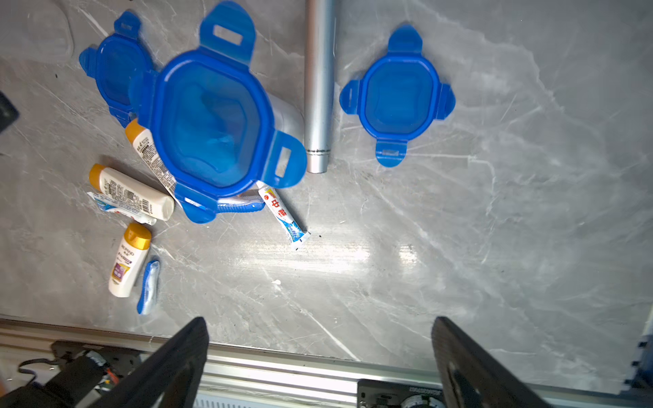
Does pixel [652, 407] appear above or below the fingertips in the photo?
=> Below.
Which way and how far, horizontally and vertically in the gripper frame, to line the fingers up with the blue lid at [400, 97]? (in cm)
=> 8.4cm right, then 7.0cm up.
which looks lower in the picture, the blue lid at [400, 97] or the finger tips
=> The finger tips.
